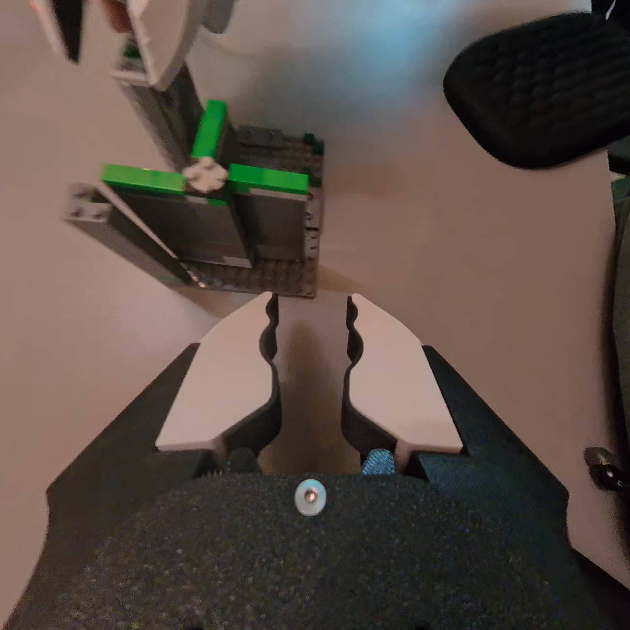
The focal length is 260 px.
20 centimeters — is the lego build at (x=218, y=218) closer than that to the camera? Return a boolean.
true

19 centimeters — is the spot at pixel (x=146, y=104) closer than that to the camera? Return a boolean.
true

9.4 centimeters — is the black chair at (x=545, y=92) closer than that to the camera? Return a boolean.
false

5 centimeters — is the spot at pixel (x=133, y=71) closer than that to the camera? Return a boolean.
false

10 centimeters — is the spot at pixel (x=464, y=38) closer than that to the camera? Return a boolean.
false

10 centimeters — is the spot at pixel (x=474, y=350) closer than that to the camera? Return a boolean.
false

